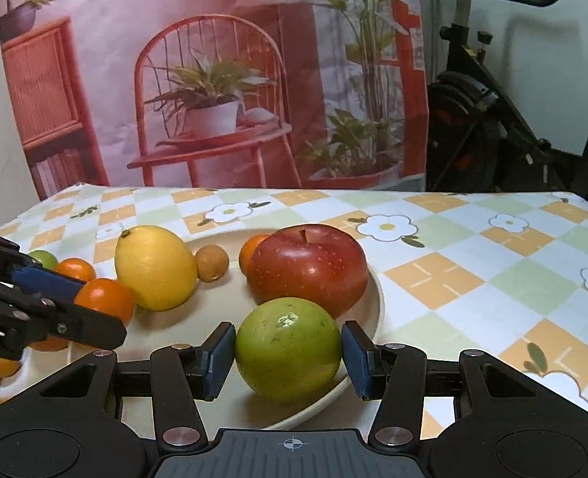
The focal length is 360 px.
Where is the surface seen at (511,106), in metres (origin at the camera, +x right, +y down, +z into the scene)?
(0.667, -0.409, 0.907)

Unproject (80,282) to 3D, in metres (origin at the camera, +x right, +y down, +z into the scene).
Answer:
(-0.133, 0.027, 0.197)

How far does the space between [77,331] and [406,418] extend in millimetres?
152

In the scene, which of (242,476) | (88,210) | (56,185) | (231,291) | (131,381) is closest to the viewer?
(242,476)

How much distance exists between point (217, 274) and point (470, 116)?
3.515 ft

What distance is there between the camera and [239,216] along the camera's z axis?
1.282 ft

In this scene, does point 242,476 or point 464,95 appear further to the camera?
point 464,95

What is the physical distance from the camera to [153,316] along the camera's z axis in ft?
0.789

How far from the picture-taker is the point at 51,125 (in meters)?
0.734

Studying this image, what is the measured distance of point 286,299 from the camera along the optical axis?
0.467ft

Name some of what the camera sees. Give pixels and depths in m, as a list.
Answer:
- small brown fruit (213, 262): 0.263 m
- lemon (154, 267): 0.220 m
- green fruit (288, 349): 0.125 m

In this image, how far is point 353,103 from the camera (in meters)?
1.039

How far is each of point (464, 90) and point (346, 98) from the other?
16.22 inches

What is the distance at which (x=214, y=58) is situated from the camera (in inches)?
33.08

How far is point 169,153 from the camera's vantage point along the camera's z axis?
903 millimetres

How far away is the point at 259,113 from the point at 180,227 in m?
0.656

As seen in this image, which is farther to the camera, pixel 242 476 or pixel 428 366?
pixel 428 366

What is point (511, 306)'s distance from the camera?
207mm
